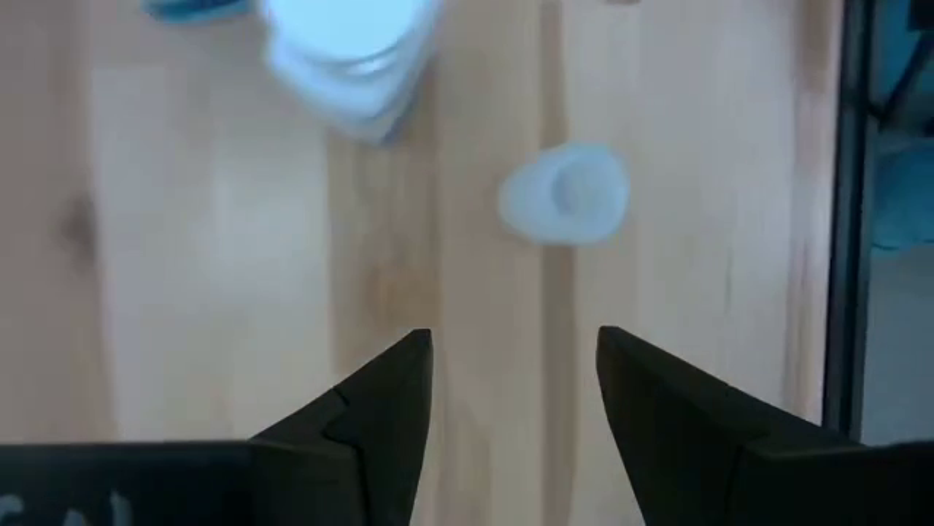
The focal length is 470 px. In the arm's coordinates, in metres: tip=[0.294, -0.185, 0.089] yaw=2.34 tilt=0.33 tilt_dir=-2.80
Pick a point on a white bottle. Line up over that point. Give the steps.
White bottle: pixel (565, 192)
Going straight down, the gripper lands at: (464, 302)
Gap right in the picture ~ 0.024 m
Gap up in the picture ~ 0.041 m
Picture right, in the arm's axes = (cos(yaw), sin(yaw)) = (cos(2.34), sin(2.34)) = (-0.696, 0.718)
Picture up, in the arm's axes = (-sin(yaw), cos(yaw)) = (-0.718, -0.696)
Move = gap right * picture right + gap up * picture up = 0.024 * (-0.696, 0.718) + 0.041 * (-0.718, -0.696) = (-0.046, -0.011) m
Target = tip + move = (0.294, -0.185) + (-0.046, -0.011) = (0.248, -0.196) m
Length of the move = sqrt((-0.046)**2 + (-0.011)**2) = 0.047 m
Lined up to begin with (within 0.02 m)? 0.047 >= 0.02, so no
